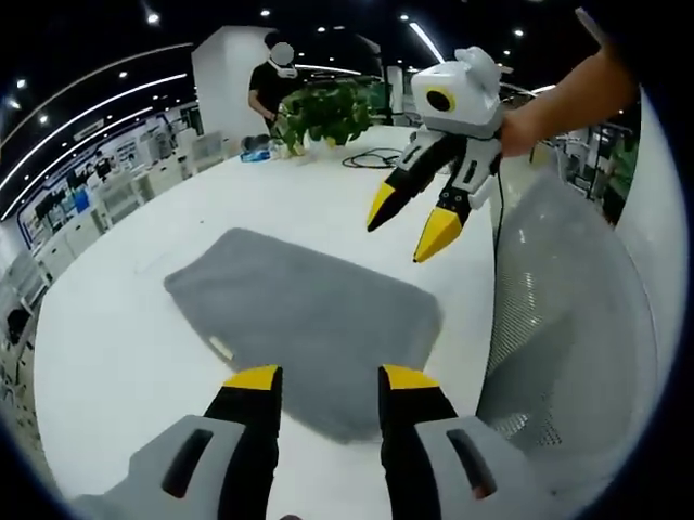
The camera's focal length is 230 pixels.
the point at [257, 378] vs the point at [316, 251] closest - The point at [257, 378]
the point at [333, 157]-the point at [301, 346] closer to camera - The point at [301, 346]
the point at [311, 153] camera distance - 35.2 inches
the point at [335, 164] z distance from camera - 28.6 inches
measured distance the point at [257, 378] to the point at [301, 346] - 5.6 inches
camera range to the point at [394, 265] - 12.6 inches
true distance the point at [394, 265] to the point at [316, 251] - 4.8 inches
